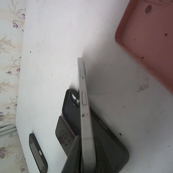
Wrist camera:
- How far left/right, up/down and in/out from the fingertips is the bare silver phone at (x=84, y=99), in inches? A rough figure will do. Use signs: + is left and up and forward.
= (0, 1, 1)
